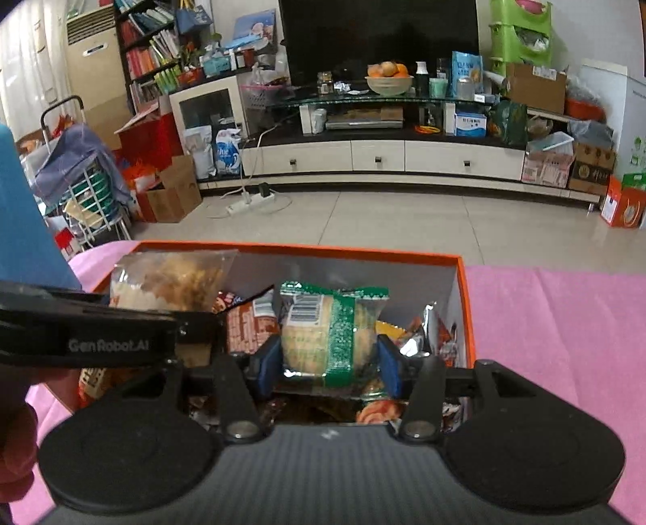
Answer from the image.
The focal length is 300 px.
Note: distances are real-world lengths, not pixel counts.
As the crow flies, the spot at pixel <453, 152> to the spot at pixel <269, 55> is 47.8in.
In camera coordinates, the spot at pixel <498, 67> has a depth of 45.9in.
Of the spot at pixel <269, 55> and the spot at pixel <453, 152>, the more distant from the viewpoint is the spot at pixel <269, 55>.
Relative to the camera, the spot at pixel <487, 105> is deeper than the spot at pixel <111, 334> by 38.5in.
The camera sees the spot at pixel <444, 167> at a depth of 48.7in.
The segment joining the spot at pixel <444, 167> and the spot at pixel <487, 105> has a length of 14.5in.
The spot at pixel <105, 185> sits 42.5in from the camera.
